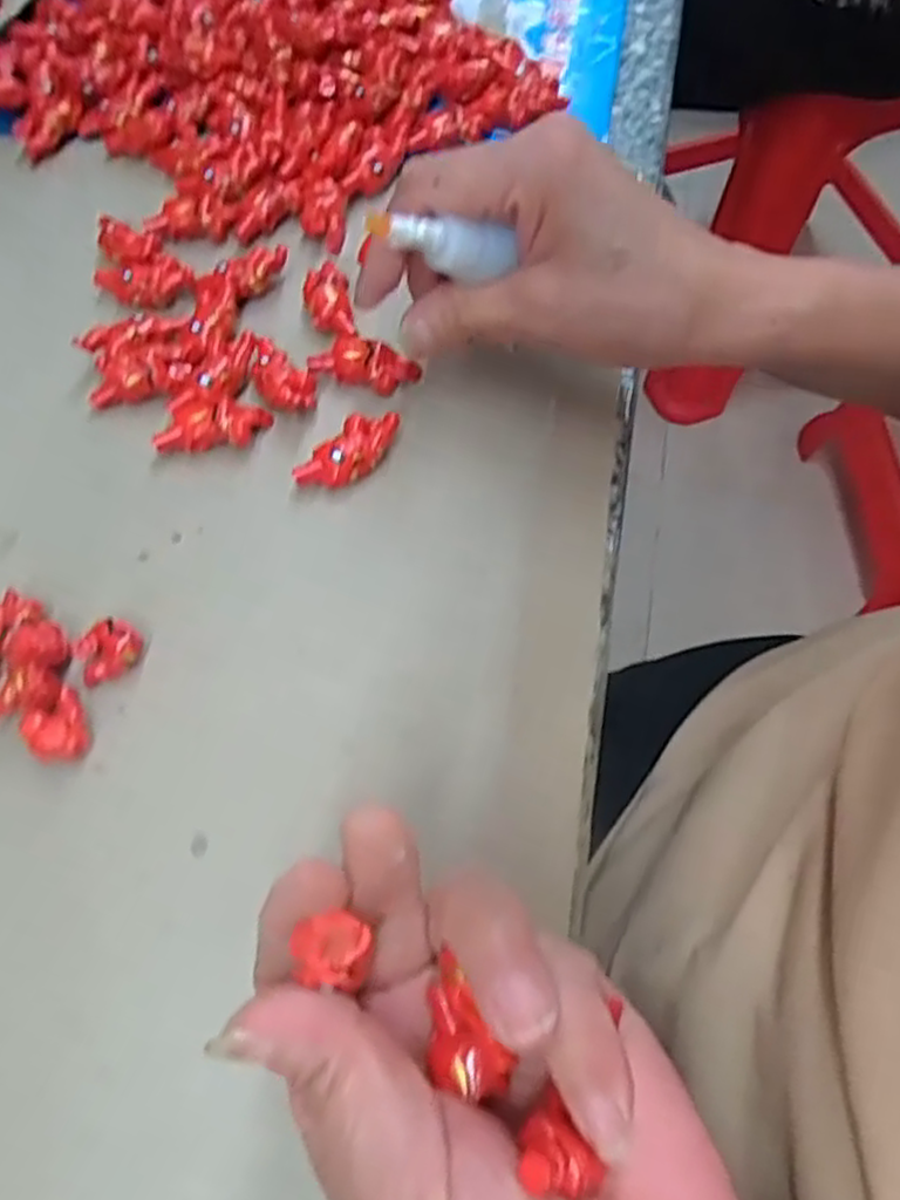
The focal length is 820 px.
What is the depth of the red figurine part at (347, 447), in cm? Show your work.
Opposite edges: (310, 489), (393, 412)
Real span ≈ 4.2 cm
Span in the image = √((393 - 310)² + (489 - 412)²) = 113 px
Distance from the camera = focal length · real span / span in the image = 820 · 4.2 / 113 = 30.5 cm
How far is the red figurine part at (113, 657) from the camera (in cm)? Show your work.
Opposite edges: (75, 658), (142, 636)
Real span ≈ 2.3 cm
Span in the image = √((142 - 75)² + (658 - 636)²) = 71 px
Distance from the camera = focal length · real span / span in the image = 820 · 2.3 / 71 = 26.6 cm
